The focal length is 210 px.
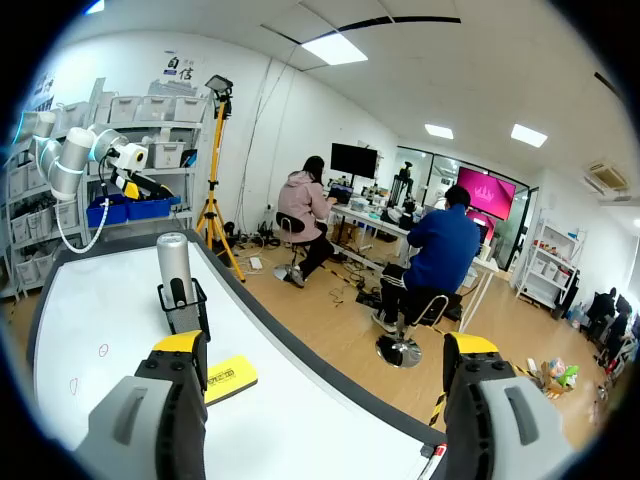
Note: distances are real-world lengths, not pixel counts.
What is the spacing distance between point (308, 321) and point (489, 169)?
5.46 metres

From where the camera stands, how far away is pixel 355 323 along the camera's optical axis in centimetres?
164.0

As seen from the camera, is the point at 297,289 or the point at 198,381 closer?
the point at 198,381

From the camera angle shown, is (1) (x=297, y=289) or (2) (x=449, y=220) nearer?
(2) (x=449, y=220)

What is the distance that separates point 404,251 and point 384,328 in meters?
0.70

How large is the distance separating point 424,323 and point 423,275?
0.969 feet

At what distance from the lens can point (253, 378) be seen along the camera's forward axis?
254mm

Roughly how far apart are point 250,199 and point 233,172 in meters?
0.47

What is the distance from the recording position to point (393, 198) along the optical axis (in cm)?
402.5

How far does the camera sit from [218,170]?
88.79 inches

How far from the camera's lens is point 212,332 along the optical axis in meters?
0.34

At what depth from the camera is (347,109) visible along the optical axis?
11.443 ft

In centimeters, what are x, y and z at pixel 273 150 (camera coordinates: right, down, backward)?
(-73.9, -134.6, -273.5)

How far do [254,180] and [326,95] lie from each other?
199.9cm

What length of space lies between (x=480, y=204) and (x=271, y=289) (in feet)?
6.97

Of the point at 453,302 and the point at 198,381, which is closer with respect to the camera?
the point at 198,381

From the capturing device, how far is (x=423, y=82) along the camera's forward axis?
6.767ft

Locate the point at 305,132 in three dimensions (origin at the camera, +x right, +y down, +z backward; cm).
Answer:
(-31.6, -179.1, -301.6)

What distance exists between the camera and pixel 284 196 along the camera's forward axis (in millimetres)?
1756

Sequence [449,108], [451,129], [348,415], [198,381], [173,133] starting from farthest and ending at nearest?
[451,129] → [449,108] → [173,133] → [348,415] → [198,381]

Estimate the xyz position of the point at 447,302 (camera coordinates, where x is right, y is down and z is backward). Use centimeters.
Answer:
(66.4, 31.3, -97.9)

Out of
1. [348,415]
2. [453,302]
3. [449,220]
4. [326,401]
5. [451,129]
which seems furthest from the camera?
[451,129]

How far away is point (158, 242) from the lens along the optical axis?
9.33 inches
